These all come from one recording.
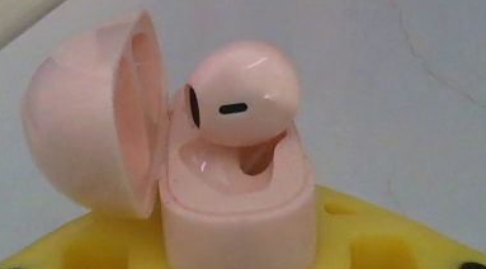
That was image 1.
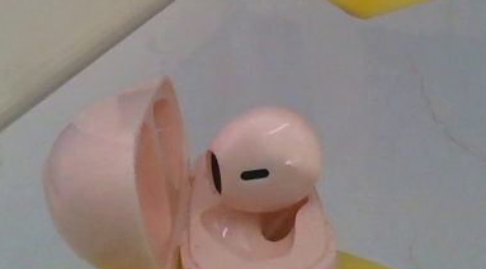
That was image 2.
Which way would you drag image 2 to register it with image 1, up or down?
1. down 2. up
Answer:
2
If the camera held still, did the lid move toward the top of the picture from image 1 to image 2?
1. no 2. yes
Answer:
1
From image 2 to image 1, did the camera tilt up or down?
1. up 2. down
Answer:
2
